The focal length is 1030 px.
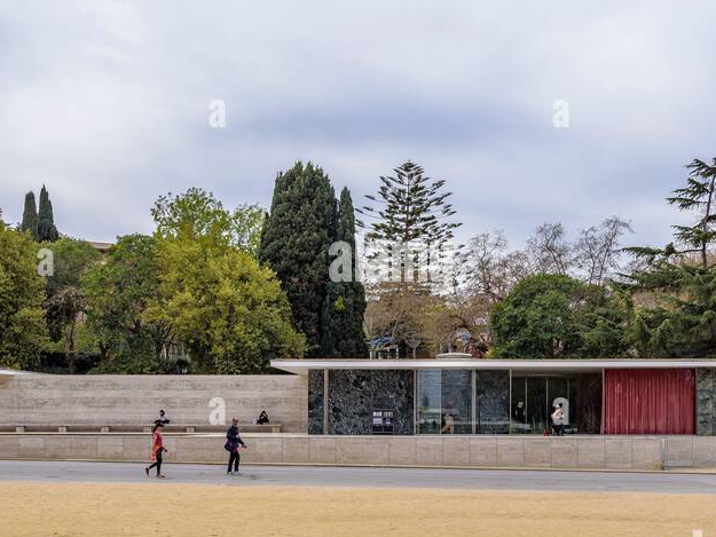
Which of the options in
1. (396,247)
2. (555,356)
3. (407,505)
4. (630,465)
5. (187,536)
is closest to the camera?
(187,536)

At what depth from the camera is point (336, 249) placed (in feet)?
199

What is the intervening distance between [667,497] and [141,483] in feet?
41.7

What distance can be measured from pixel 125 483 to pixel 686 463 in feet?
63.9

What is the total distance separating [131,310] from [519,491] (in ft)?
116

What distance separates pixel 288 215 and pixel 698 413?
29597 millimetres

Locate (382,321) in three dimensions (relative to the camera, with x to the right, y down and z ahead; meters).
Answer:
(1.41, 3.09, 60.00)

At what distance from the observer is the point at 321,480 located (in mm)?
27725

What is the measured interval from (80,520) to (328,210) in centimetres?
4420

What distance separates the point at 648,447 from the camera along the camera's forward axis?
33.8 m

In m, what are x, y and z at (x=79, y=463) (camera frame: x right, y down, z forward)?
(-9.31, 6.53, 34.45)

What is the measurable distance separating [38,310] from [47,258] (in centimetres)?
597

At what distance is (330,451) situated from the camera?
34.6m

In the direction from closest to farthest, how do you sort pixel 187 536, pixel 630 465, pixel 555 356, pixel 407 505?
pixel 187 536, pixel 407 505, pixel 630 465, pixel 555 356

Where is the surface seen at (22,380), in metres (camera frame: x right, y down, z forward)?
(-13.83, 4.65, 42.70)

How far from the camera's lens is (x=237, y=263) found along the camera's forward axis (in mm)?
50184

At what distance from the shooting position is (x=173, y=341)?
56.0m

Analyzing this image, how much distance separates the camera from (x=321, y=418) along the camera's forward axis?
38.4 meters

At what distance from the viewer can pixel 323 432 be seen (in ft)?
124

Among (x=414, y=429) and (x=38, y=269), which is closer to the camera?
(x=414, y=429)

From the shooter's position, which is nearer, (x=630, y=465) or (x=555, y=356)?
(x=630, y=465)

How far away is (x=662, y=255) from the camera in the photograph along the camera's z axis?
50103 millimetres

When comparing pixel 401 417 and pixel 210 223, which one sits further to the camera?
pixel 210 223
